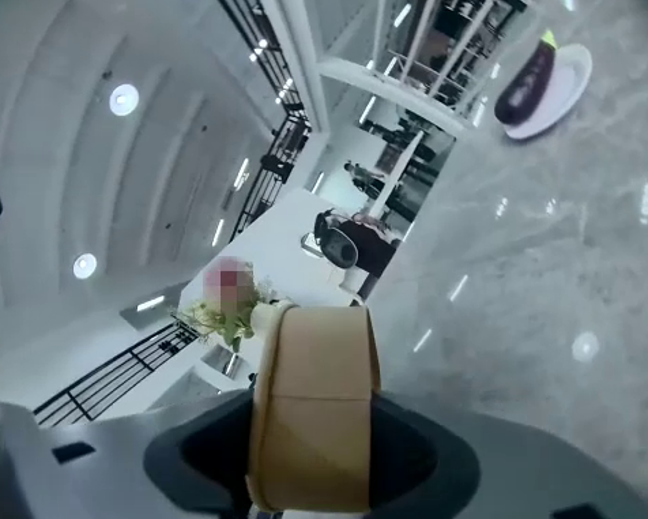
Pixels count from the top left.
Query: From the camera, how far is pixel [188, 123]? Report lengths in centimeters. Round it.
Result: 425 centimeters
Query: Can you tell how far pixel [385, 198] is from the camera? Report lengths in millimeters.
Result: 1463 millimeters
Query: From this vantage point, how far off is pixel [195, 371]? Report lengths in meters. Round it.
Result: 3.17 meters
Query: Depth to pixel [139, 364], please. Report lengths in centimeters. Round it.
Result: 262 centimeters
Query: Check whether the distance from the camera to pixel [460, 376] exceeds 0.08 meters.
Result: Yes
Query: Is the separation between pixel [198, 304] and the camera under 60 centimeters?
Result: Yes
